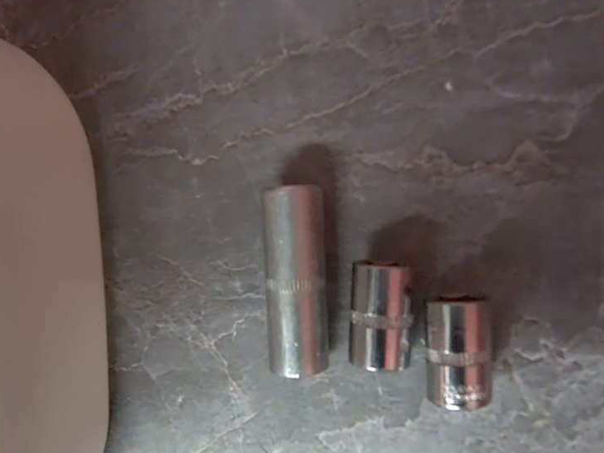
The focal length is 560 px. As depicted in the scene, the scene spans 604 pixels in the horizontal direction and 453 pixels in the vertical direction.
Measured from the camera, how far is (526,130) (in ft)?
0.48

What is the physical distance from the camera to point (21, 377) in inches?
4.87

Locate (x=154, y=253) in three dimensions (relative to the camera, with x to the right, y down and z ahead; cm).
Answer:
(-4.6, 0.9, 17.4)

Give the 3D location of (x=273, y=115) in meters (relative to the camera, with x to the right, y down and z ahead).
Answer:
(-0.008, -0.028, 0.162)

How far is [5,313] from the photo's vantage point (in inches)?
4.71

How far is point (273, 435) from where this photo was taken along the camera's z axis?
0.543 feet

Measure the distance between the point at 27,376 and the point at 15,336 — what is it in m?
0.01

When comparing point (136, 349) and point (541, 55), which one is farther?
point (136, 349)

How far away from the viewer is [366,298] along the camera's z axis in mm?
142

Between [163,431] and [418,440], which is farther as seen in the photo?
[163,431]

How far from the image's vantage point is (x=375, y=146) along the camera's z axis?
155 millimetres

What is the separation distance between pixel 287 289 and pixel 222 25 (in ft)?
0.24

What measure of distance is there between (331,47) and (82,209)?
0.08 metres

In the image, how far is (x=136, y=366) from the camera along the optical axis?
17.7 centimetres

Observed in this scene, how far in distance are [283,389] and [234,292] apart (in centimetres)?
3.1

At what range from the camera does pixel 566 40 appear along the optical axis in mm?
143

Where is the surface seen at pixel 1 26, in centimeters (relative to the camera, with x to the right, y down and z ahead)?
(-9.4, -5.7, 18.5)

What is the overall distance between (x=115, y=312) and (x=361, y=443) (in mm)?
86

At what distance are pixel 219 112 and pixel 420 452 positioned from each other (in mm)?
108

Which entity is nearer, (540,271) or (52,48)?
(540,271)

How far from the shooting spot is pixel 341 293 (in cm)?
15.8
